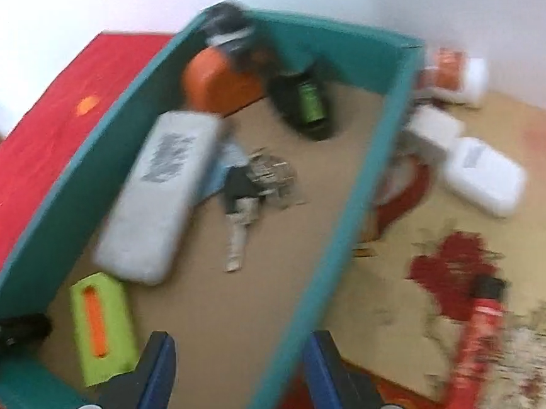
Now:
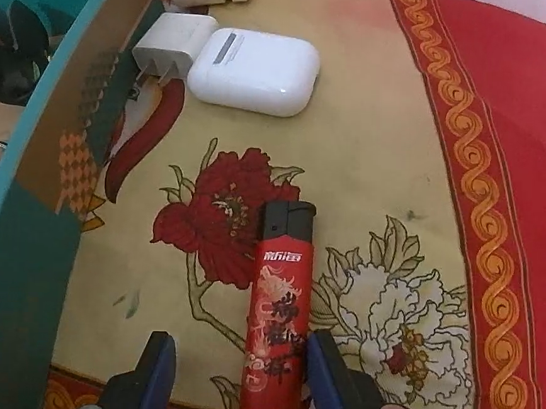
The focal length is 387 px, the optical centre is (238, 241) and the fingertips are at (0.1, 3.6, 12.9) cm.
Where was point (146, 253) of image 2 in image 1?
[400, 284]
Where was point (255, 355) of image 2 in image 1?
[463, 366]
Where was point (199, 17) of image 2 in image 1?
[449, 118]
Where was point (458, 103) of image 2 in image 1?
out of view
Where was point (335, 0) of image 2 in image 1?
[533, 127]
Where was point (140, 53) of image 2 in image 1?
[411, 136]
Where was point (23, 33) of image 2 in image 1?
[321, 79]
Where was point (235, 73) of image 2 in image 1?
[474, 177]
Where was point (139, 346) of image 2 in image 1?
[387, 346]
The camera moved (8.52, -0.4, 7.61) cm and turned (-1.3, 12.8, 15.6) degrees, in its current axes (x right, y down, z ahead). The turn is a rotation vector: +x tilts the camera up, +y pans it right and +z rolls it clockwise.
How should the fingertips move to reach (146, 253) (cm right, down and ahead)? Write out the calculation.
Match in image 1: (400, 284)
Lens distortion: too large to triangulate
Estimated depth ≈ 15.0 cm
Right of the camera = (x − centre x) × depth ÷ focal length = (146 − 238) × 15.0 ÷ 387 = -3.6 cm
Down from the camera = (y − centre y) × depth ÷ focal length = (253 − 241) × 15.0 ÷ 387 = 0.5 cm
Offset = (right, down, depth) − fingertips = (-3.6, 0.5, 15.0) − (0.1, 3.6, 12.9) = (-3.7, -3.1, 2.1) cm
Between the fingers? no
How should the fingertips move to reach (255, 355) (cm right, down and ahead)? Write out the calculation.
Match in image 1: (463, 366)
Lens distortion: too large to triangulate
Estimated depth ≈ 12.1 cm
Right of the camera = (x − centre x) × depth ÷ focal length = (255 − 238) × 12.1 ÷ 387 = 0.5 cm
Down from the camera = (y − centre y) × depth ÷ focal length = (355 − 241) × 12.1 ÷ 387 = 3.6 cm
Offset = (right, down, depth) − fingertips = (0.5, 3.6, 12.1) − (0.1, 3.6, 12.9) = (0.4, 0.0, -0.8) cm
Between the fingers? yes
